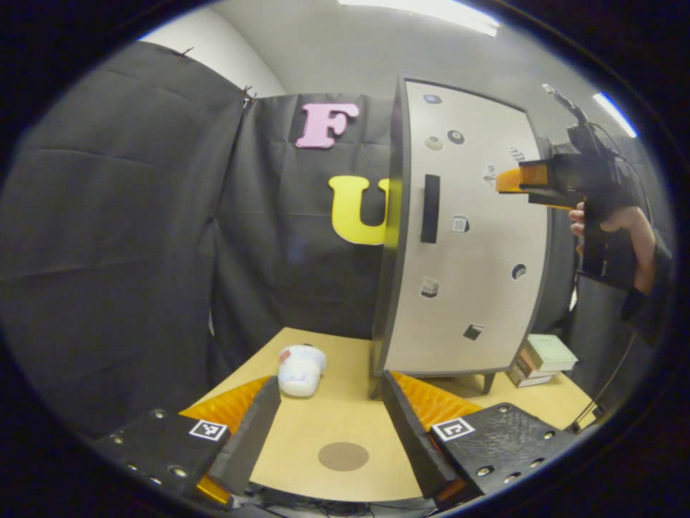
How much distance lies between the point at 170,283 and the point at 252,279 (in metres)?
0.350

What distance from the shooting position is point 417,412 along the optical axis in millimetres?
83

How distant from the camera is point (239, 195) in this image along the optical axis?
87.4 cm

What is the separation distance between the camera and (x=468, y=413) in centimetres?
7.3

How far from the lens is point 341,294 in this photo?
86.4 centimetres

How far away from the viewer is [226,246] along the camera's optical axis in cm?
90.1

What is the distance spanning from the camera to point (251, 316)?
919 mm

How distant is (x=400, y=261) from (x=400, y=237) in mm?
52

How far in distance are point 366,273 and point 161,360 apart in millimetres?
873

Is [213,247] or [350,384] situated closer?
[350,384]

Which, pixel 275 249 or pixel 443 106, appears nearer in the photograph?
pixel 443 106

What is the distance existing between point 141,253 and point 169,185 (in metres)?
0.272

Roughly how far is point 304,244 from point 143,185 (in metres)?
0.636

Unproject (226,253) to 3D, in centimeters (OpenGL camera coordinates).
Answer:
(-51.6, 2.9, -90.4)

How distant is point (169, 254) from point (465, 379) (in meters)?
1.069

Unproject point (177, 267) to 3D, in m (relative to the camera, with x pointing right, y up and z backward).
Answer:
(-0.595, -0.031, -0.659)

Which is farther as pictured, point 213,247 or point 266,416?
point 213,247

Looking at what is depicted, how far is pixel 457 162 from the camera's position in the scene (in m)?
0.399

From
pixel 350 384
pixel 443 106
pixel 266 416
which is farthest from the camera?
pixel 350 384

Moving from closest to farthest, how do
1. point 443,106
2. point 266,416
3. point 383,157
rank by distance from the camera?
point 266,416
point 443,106
point 383,157

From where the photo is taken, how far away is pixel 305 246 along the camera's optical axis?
864 mm

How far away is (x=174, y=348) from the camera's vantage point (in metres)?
0.630

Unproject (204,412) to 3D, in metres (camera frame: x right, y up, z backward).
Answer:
(-0.067, -0.085, -0.071)
